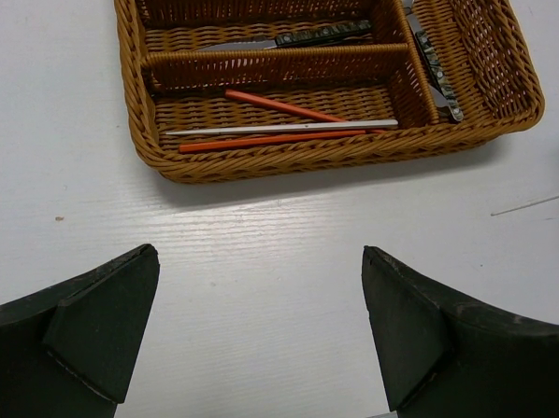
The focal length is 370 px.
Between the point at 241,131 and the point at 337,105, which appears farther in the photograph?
the point at 337,105

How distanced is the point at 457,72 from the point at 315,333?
33.7cm

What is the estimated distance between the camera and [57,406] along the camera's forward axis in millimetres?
80

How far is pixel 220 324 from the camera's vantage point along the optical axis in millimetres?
318

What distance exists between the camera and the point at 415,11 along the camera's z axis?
1.454ft

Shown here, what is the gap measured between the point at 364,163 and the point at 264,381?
0.228 m

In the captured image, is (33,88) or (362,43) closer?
(33,88)

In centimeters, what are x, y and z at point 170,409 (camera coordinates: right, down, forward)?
(-8.9, 16.4, 29.4)

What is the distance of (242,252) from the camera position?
1.108 feet

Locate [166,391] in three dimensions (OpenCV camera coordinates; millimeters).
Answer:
(-93, 151, 297)

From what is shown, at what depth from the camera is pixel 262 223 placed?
0.348 metres

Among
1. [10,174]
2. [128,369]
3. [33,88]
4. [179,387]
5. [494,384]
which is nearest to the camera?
[494,384]

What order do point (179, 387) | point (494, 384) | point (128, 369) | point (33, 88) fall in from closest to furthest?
1. point (494, 384)
2. point (128, 369)
3. point (179, 387)
4. point (33, 88)

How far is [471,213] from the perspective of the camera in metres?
0.391

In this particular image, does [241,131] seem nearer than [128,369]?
No

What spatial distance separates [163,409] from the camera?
293 millimetres

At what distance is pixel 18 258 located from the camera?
30.3 cm

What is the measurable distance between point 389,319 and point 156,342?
0.249m

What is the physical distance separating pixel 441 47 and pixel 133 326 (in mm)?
458

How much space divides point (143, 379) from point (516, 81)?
0.458 meters

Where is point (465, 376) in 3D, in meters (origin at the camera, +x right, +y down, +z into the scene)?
(0.035, 0.032, 0.069)

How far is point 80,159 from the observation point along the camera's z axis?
1.096 feet

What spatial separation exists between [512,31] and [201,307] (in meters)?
0.421
